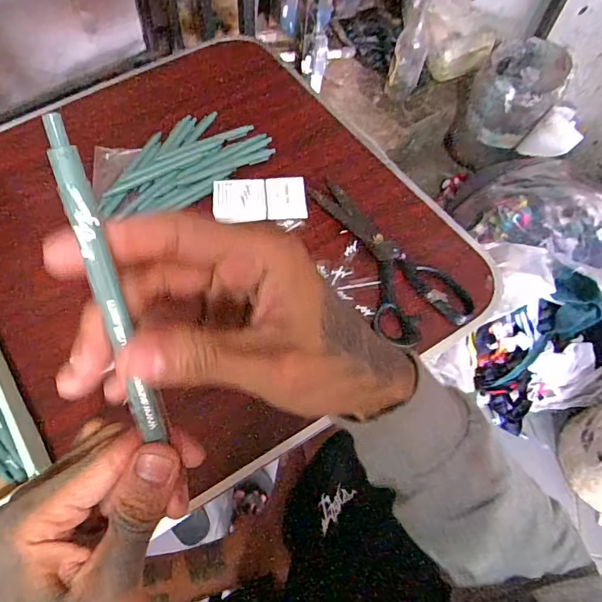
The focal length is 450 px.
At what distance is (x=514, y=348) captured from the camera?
101.6 centimetres

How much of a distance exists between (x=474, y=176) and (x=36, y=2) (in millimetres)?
1468

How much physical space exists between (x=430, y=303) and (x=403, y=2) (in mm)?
1400

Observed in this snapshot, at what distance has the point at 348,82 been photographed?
154.2 cm

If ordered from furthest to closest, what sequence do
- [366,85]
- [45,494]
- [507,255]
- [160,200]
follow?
[366,85]
[507,255]
[160,200]
[45,494]

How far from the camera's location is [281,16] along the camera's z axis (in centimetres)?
136.4

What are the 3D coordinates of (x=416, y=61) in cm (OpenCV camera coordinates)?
(30.5, -65.5, 135.1)

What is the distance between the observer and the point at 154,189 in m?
0.56

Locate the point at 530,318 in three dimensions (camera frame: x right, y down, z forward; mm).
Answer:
(462, 43, 989)

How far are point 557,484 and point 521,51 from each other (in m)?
1.15

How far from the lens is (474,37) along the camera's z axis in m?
1.47

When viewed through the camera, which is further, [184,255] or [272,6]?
[272,6]

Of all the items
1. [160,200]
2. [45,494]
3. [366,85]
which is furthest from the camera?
[366,85]

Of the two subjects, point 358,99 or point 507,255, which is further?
point 358,99

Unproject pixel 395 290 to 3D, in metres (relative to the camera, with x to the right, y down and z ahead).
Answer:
(0.102, -0.008, 0.526)

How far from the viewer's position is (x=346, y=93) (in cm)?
155.9

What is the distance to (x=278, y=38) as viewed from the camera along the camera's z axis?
4.674 ft

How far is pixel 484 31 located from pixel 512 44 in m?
0.10

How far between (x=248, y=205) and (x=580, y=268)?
66.2 cm

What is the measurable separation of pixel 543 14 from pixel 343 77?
0.54 m

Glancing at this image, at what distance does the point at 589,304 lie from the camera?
92.5 cm

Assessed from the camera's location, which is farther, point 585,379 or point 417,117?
point 417,117

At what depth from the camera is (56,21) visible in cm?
145.2
